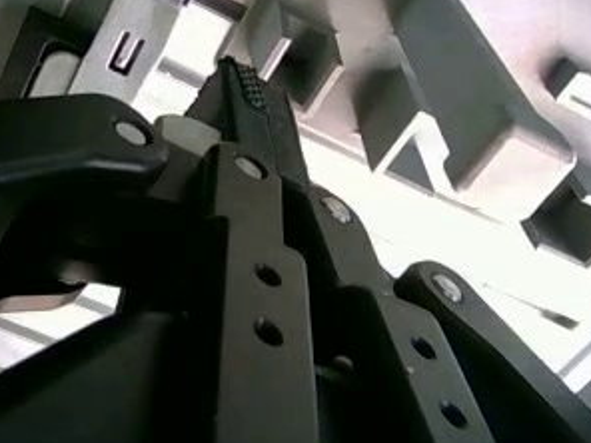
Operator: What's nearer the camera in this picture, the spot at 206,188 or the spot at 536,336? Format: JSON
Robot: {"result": "spot at 206,188"}
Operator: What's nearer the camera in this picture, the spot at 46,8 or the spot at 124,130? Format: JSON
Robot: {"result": "spot at 124,130"}
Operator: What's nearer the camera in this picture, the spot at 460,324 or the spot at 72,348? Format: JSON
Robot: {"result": "spot at 72,348"}
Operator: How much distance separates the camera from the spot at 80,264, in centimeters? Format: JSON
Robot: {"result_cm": 11.4}
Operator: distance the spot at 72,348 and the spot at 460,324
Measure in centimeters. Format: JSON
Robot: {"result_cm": 5.9}
